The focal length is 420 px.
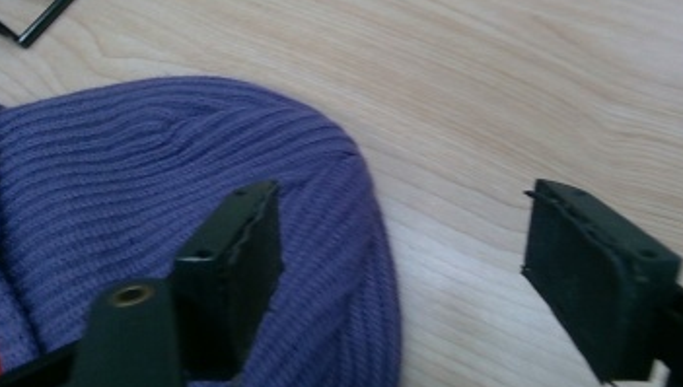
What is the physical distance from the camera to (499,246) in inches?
6.45

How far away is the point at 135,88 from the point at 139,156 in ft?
0.115

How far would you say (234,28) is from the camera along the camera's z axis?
0.216 m

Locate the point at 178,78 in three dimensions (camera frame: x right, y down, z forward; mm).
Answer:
(-74, -53, 196)

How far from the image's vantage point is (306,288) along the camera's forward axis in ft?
0.471

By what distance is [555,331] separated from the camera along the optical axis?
151 mm

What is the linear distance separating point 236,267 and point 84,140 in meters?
0.150

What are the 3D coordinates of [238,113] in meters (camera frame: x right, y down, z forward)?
(-0.044, -0.034, 0.183)

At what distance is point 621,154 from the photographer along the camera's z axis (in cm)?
17.1

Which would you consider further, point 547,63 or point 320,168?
point 547,63

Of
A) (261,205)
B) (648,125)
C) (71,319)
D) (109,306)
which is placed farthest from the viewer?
(648,125)

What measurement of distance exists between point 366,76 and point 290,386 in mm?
134

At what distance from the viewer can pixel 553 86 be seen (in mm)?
185

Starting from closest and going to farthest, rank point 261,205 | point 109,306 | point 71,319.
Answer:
point 109,306, point 261,205, point 71,319

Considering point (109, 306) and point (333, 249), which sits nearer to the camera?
point (109, 306)

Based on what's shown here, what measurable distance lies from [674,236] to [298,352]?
0.149m

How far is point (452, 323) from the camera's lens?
156 millimetres

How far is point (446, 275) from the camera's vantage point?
162mm

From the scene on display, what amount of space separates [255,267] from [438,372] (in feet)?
0.324

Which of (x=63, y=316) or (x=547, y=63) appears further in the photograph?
(x=547, y=63)

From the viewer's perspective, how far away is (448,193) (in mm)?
174

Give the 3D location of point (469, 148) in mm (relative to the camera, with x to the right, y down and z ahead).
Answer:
(56, -19, 179)

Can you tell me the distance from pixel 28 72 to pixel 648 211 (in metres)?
0.295
